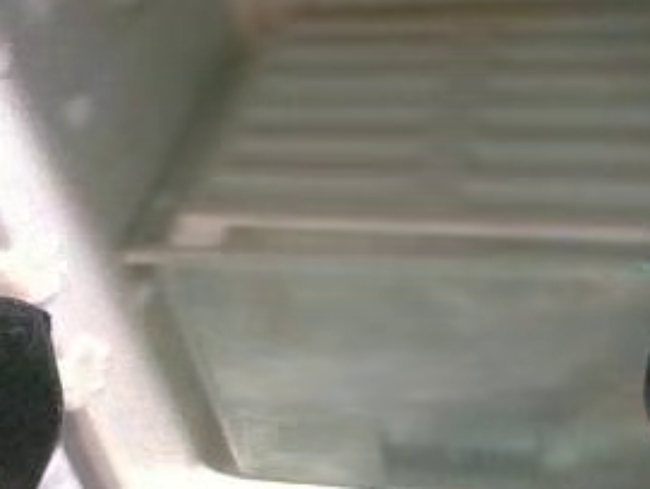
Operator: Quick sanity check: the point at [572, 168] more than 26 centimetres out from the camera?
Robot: yes
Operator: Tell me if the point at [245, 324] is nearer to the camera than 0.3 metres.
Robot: no
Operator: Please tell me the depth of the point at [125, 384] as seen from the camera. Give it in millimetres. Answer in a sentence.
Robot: The point at [125, 384] appears at a camera distance of 605 millimetres.
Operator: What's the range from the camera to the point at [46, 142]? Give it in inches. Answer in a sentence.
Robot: The point at [46, 142] is at a depth of 20 inches.
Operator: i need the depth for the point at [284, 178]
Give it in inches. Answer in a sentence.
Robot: The estimated depth of the point at [284, 178] from the camera is 23 inches.
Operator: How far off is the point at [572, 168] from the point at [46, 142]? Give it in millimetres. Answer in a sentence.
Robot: The straight-line distance between the point at [46, 142] and the point at [572, 168] is 288 millimetres.
